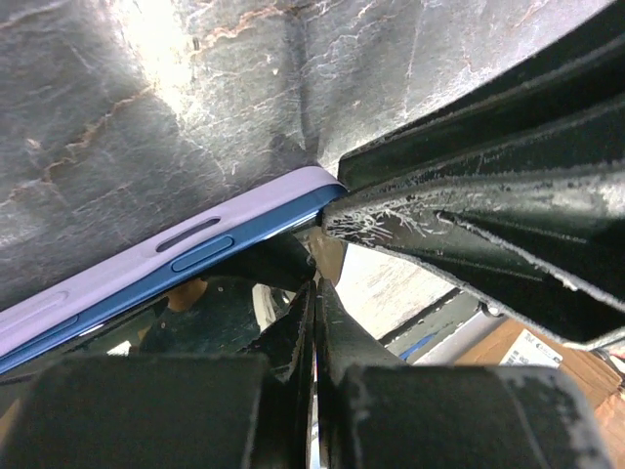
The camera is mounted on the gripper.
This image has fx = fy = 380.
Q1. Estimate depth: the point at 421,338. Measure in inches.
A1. Approx. 15.5in.

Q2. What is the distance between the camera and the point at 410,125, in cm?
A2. Approx. 10.5cm.

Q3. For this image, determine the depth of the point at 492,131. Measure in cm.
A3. Approx. 9.3cm.

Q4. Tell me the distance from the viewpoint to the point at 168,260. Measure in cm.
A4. Approx. 9.9cm.

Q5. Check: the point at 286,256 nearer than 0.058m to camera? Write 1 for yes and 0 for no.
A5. 0

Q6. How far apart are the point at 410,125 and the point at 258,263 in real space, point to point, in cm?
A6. Approx. 6.4cm.

